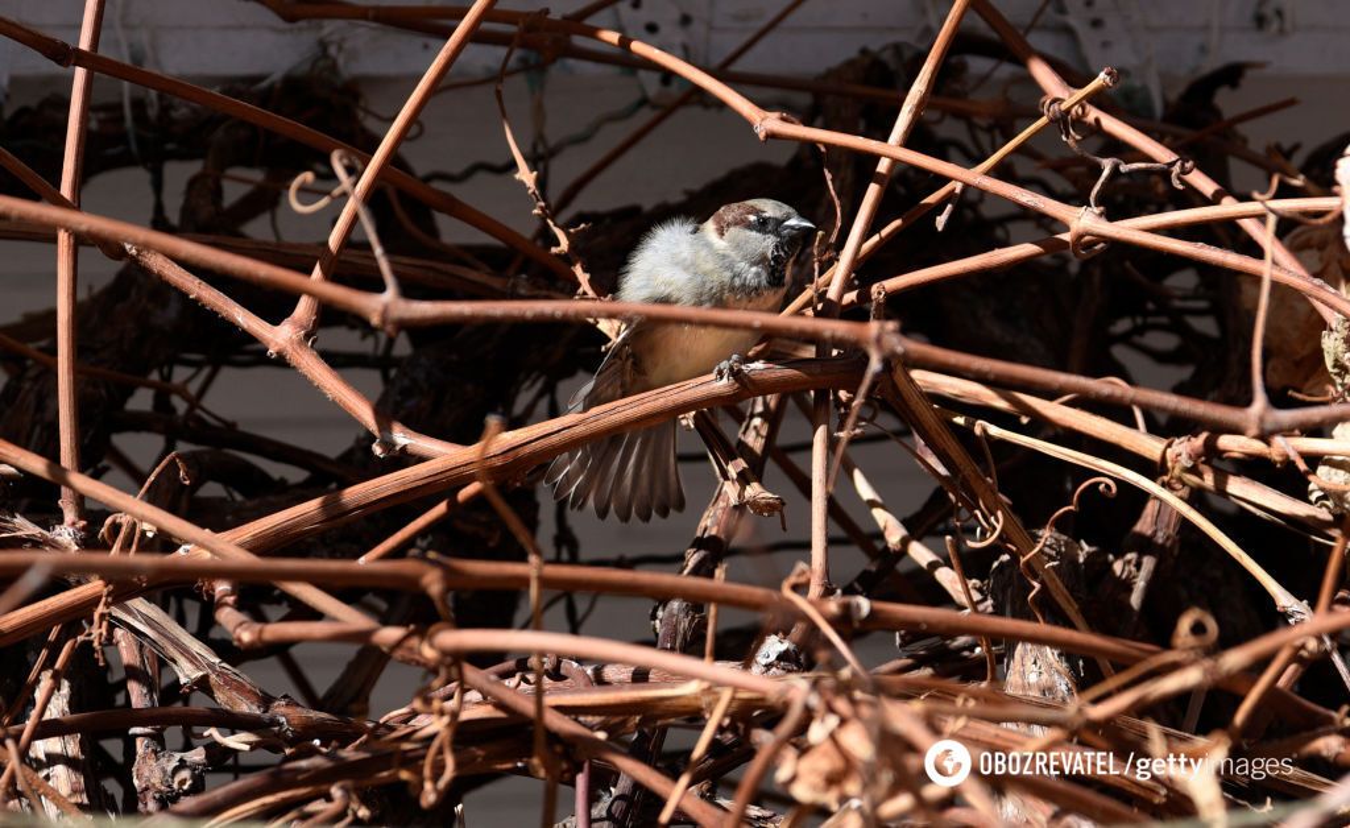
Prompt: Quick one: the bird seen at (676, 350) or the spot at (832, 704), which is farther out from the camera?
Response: the bird seen at (676, 350)

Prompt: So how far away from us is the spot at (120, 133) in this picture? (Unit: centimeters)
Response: 96.2 cm

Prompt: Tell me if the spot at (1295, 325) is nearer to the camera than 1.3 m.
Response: yep

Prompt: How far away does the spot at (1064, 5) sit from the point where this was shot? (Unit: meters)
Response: 0.974 m

